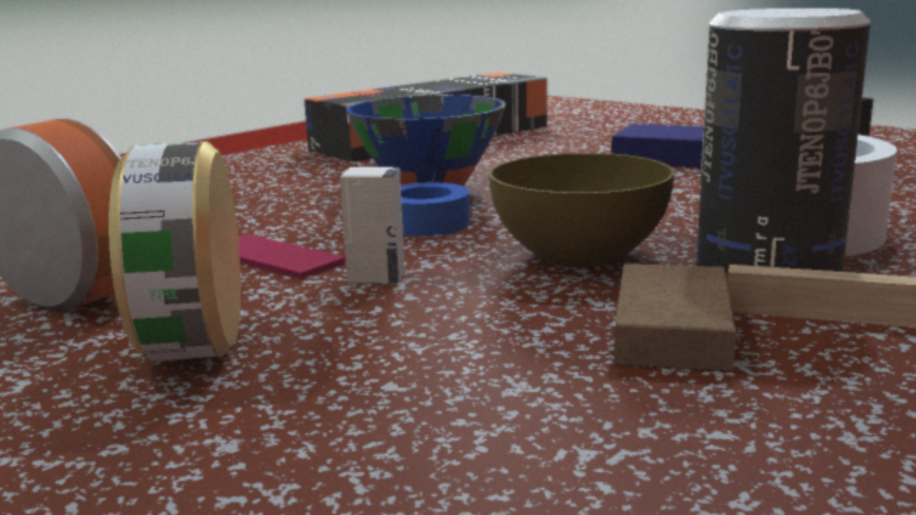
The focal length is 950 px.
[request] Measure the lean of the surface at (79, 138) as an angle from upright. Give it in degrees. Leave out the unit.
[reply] 61
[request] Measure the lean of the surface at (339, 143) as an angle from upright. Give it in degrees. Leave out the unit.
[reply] 0
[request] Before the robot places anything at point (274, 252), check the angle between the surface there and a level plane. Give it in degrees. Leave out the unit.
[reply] 0
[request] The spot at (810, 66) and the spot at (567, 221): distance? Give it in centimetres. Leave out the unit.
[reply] 12
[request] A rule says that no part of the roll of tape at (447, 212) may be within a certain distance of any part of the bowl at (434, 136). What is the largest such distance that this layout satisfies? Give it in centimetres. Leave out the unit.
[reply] 2
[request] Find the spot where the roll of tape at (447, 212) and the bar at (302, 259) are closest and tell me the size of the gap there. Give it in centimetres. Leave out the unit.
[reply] 6
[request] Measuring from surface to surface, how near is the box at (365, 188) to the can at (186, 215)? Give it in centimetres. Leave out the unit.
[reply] 6
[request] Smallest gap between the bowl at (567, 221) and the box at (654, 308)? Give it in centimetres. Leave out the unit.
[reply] 3
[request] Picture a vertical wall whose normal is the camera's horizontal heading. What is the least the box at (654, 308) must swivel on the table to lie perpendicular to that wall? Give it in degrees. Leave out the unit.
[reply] 12
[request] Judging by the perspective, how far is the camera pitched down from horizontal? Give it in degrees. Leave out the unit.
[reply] 17
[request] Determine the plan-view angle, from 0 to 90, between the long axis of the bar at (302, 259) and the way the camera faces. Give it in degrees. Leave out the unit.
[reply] 50
